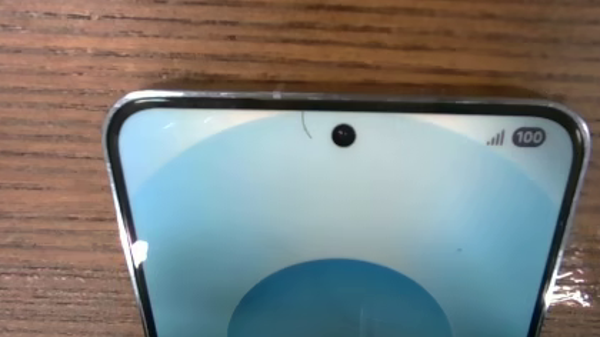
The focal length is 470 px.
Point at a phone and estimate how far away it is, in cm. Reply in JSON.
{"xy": [343, 222], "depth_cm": 6.9}
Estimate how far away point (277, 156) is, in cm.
6.4
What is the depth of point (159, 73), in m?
0.070
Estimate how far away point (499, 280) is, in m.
0.074
